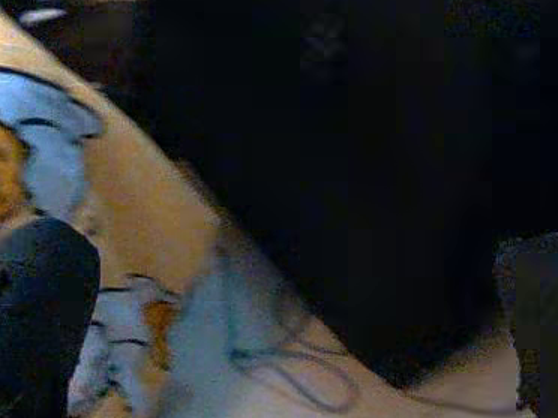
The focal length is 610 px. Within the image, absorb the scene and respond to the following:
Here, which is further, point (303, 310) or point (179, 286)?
point (303, 310)

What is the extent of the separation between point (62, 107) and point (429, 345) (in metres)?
0.597

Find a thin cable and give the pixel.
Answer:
(285,372)

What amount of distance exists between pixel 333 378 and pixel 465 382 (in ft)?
0.621

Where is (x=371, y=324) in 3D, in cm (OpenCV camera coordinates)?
(13.1, 16.6, 88.9)

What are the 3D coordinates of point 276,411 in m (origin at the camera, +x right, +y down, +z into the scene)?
(-0.004, 0.285, 0.868)

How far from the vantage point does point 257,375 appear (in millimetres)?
902

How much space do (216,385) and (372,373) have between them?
9.01 inches

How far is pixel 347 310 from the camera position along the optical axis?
922 millimetres

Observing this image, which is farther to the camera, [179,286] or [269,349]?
[269,349]

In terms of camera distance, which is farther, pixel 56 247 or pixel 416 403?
pixel 416 403

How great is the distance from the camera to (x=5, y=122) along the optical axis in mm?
445

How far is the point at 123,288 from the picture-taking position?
579 millimetres

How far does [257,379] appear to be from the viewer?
2.947 feet

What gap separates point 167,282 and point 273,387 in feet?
1.101

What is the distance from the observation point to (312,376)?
903mm

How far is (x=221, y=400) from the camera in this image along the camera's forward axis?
874mm

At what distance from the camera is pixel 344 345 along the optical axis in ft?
3.107
